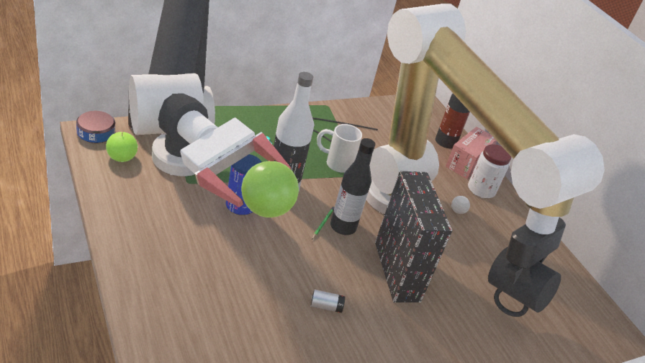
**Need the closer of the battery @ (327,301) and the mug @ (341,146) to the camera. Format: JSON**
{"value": "battery"}

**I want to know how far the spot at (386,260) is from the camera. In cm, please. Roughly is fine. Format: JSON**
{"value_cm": 143}

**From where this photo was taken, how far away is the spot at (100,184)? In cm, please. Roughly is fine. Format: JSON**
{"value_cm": 148}

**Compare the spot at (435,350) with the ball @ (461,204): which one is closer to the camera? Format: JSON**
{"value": "spot at (435,350)"}

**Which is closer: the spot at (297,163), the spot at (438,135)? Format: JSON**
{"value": "spot at (297,163)"}

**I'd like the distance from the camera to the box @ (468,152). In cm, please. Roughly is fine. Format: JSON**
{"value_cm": 171}

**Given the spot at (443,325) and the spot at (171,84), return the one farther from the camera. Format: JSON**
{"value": "spot at (443,325)"}

